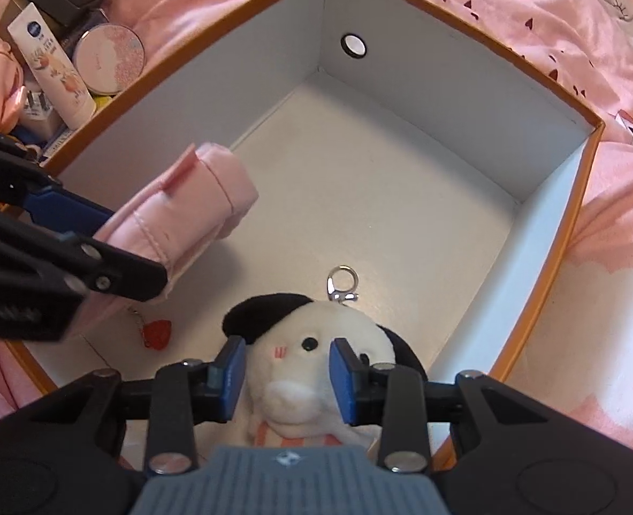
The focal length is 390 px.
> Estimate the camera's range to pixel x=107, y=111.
around 169 millimetres
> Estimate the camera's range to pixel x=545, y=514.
around 41 millimetres
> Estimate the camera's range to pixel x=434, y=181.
around 298 millimetres
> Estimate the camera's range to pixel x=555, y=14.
around 375 millimetres
